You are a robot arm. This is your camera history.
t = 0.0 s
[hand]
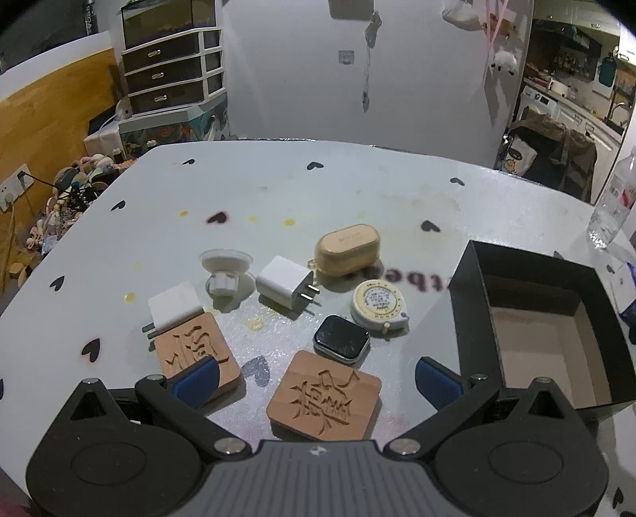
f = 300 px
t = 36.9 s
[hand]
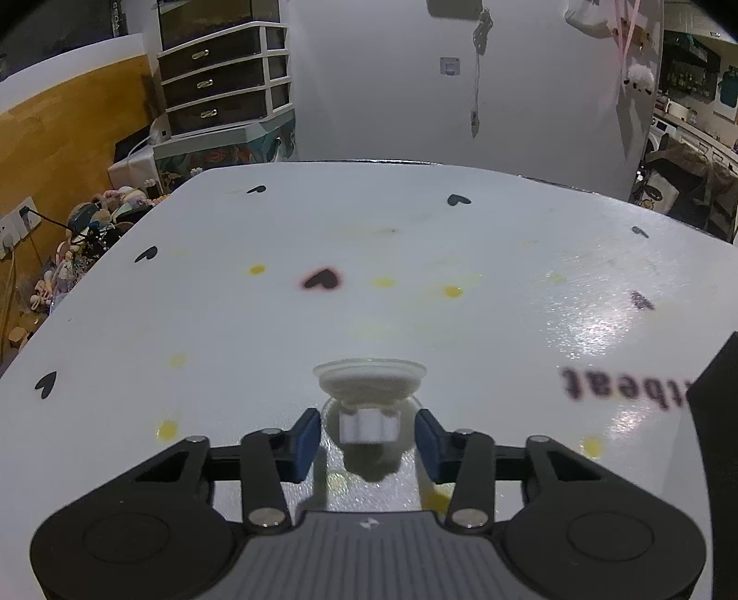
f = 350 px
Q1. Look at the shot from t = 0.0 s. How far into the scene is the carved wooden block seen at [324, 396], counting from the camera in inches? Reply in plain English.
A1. Seen from the camera, the carved wooden block seen at [324, 396] lies at a depth of 8.5 inches.

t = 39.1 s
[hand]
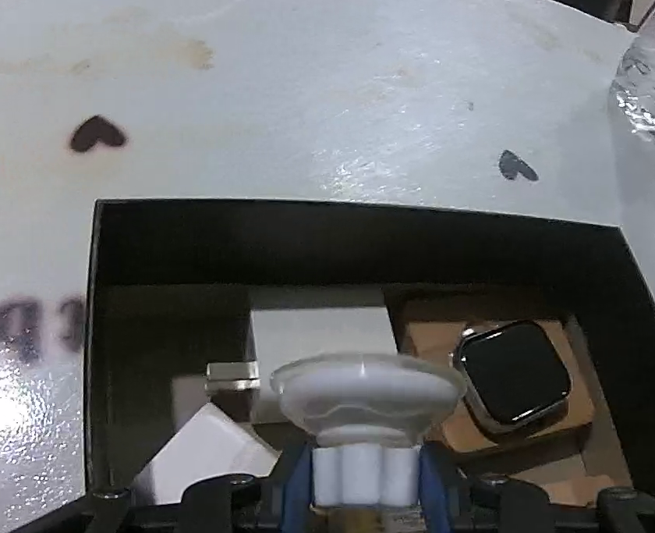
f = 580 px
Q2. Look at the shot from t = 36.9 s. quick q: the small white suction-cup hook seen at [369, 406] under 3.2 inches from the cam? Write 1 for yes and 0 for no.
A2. 0

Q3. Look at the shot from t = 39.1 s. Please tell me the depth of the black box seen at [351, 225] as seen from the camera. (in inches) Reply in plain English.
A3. The distance from the camera to the black box seen at [351, 225] is 7.5 inches.

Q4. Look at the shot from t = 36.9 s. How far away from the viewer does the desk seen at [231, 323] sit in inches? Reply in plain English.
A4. Measured from the camera, the desk seen at [231, 323] is 9.4 inches away.

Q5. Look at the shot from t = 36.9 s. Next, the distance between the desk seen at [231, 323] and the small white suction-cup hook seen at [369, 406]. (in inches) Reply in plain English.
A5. The actual distance between the desk seen at [231, 323] and the small white suction-cup hook seen at [369, 406] is close to 5.4 inches.

